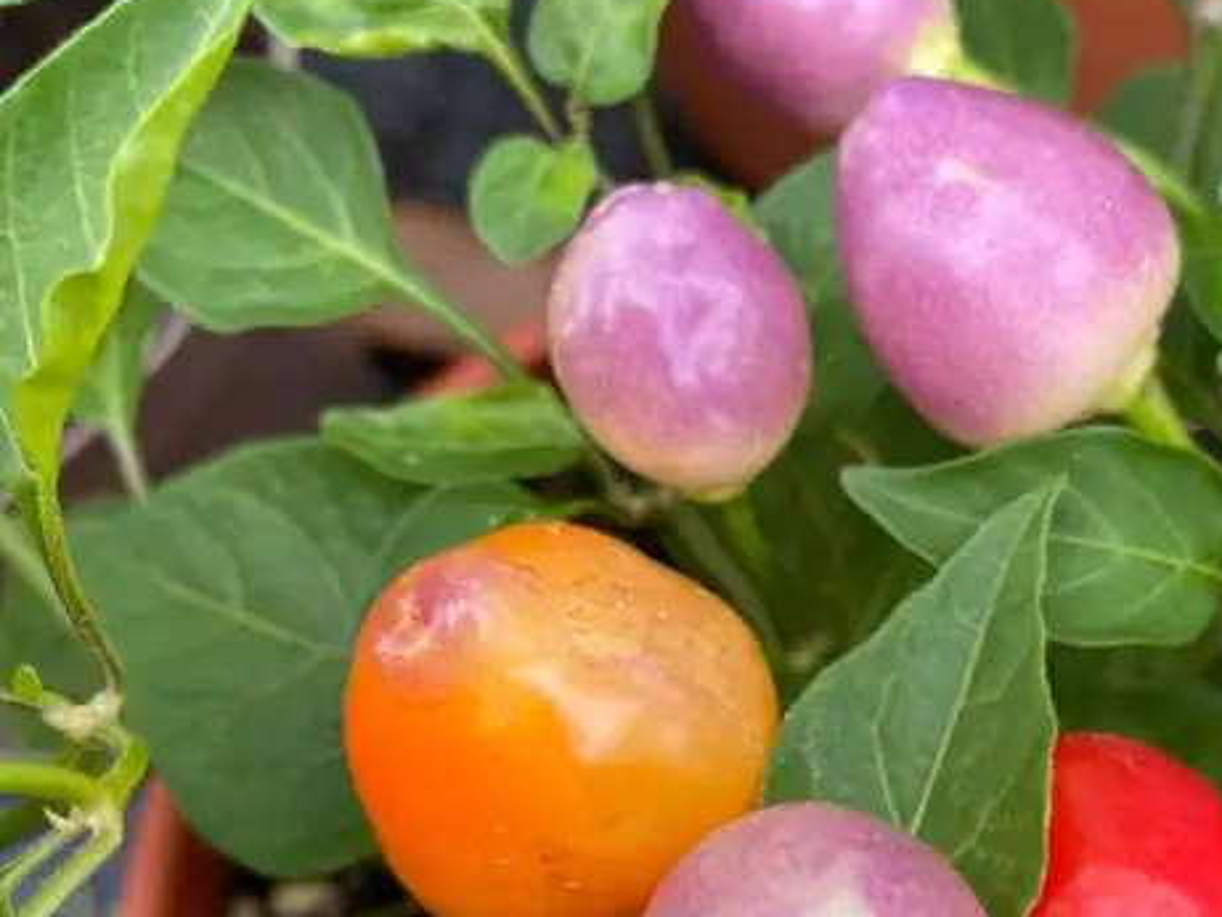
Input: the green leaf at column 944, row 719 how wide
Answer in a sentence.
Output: The physical width of the green leaf at column 944, row 719 comes out to 0.017m.
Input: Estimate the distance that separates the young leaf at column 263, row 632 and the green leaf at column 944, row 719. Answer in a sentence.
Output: The straight-line distance between the young leaf at column 263, row 632 and the green leaf at column 944, row 719 is 0.052m.
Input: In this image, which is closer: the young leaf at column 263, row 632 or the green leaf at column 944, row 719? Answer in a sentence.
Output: Of the two, the young leaf at column 263, row 632 and the green leaf at column 944, row 719, the one nearest the camera is the green leaf.
